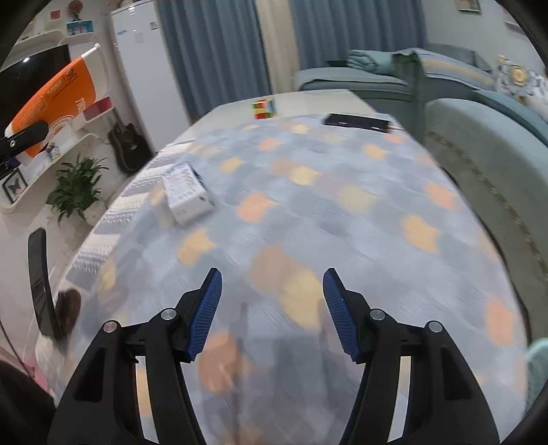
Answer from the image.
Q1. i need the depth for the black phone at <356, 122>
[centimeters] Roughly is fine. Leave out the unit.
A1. 43

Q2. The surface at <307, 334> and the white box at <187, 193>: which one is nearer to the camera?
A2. surface at <307, 334>

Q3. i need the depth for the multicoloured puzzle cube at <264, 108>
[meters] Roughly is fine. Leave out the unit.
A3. 0.59

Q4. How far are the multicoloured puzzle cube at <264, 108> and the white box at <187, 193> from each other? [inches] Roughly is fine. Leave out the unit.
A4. 18

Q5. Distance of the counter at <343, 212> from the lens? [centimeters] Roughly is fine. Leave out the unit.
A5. 24

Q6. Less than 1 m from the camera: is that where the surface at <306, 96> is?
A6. yes

